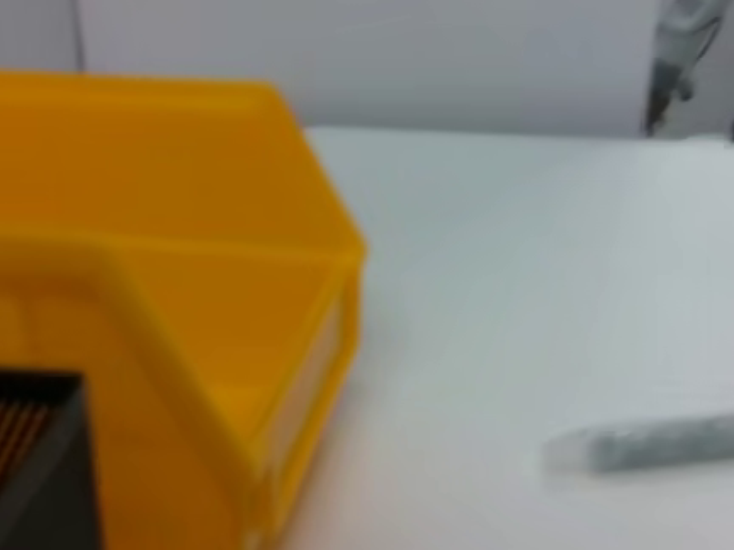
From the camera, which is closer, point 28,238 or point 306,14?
point 28,238

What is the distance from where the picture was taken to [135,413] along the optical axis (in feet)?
0.869

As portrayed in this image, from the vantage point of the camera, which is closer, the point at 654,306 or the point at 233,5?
the point at 654,306

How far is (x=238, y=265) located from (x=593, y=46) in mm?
404

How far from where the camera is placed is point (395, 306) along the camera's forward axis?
0.473 meters

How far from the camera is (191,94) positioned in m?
0.364

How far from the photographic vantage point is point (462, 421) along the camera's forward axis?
390mm

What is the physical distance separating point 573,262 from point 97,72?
0.412m

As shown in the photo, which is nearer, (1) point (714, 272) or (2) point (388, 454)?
(2) point (388, 454)

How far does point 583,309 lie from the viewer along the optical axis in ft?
1.542

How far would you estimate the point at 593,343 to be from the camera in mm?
442

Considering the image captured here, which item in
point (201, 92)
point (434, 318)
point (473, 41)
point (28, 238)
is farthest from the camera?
point (473, 41)

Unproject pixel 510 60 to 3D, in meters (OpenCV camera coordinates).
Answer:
(0.098, -0.147, 0.711)

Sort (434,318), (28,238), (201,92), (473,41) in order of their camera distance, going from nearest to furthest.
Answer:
1. (28,238)
2. (201,92)
3. (434,318)
4. (473,41)

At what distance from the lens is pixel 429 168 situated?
2.089ft

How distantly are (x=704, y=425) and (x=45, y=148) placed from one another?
0.256 m

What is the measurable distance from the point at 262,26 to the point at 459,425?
423 mm

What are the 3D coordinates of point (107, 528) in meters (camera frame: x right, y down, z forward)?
(-0.072, 0.071, 0.289)

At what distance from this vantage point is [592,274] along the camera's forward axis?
50.2 centimetres

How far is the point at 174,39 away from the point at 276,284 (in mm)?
412

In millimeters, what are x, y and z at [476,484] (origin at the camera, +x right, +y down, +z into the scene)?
(37, 71, 357)

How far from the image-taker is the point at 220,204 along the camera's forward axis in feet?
1.240

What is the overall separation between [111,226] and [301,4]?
37.2 centimetres
